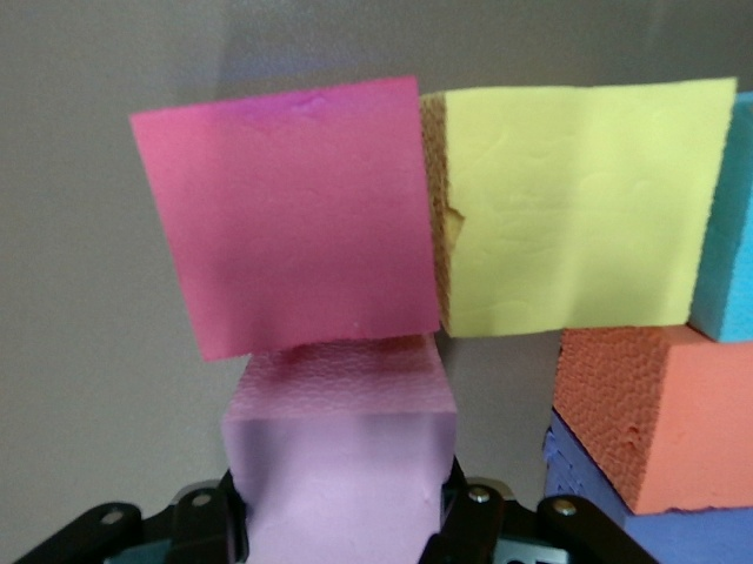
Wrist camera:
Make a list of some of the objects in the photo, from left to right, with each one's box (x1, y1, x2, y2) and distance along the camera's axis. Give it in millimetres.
- pink foam block: [132, 78, 439, 360], 98 mm
- pink foam block: [222, 336, 455, 564], 114 mm
- yellow foam block: [422, 79, 735, 336], 101 mm
- blue foam block: [545, 414, 753, 564], 144 mm
- orange foam block: [554, 325, 753, 515], 126 mm

